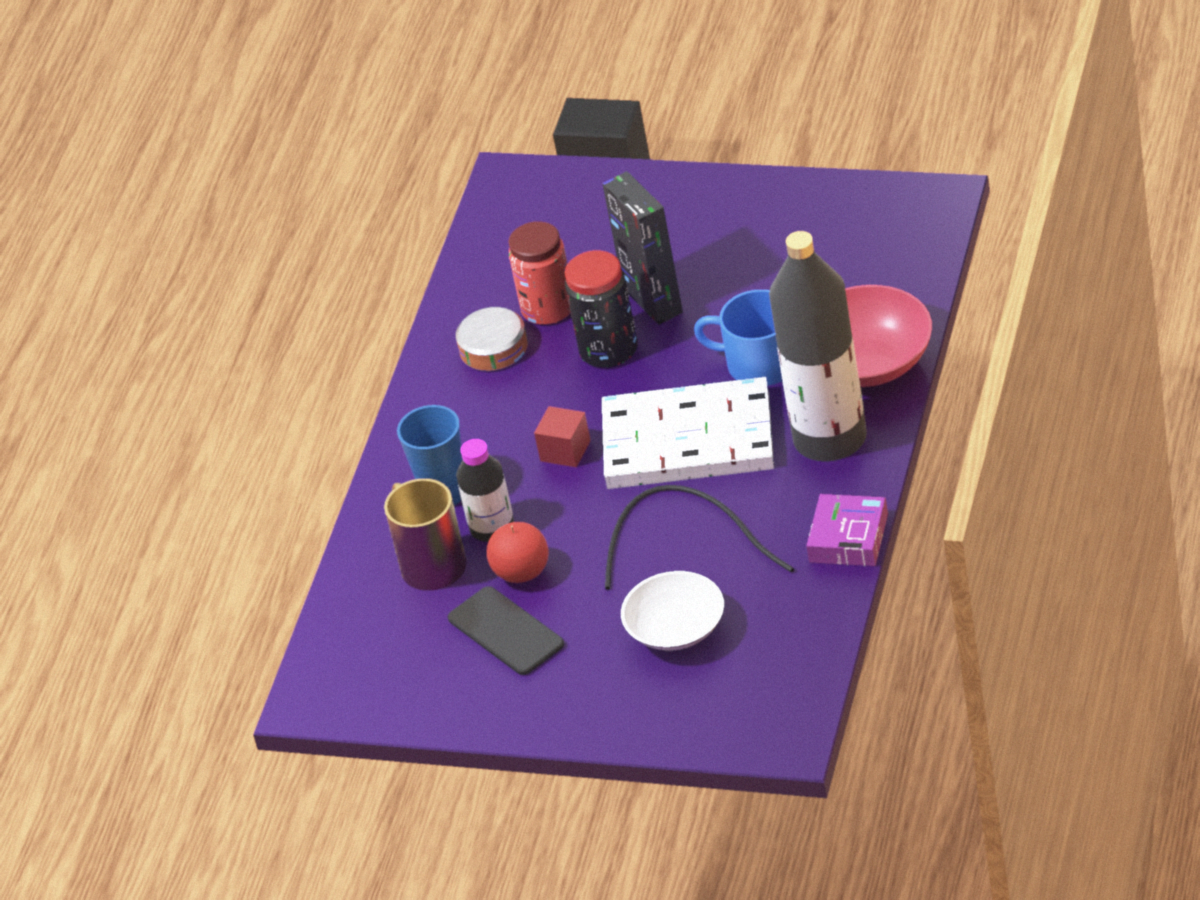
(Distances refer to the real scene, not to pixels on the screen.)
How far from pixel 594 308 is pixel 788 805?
3.221ft

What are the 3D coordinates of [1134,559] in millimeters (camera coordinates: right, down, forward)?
(678, 139, 5711)

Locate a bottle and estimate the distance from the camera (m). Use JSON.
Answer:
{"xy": [817, 354], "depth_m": 5.196}

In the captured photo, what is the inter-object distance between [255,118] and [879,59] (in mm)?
1020

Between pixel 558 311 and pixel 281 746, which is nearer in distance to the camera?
pixel 281 746

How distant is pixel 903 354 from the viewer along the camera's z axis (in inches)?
213.38

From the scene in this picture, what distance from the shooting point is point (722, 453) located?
5.319 metres

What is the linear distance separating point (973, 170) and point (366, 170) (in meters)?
0.977

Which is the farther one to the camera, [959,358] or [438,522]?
[959,358]

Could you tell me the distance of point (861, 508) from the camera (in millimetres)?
5210

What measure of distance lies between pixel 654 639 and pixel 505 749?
0.731 ft

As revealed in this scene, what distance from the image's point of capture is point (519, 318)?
5525 mm

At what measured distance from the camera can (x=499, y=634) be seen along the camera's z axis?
203.86 inches

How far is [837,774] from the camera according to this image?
6.127m

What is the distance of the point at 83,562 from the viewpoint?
6.647m

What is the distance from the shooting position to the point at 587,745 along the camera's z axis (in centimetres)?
504.5

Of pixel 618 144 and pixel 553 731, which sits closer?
pixel 553 731

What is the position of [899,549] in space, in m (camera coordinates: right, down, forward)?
(0.427, 0.142, 6.417)
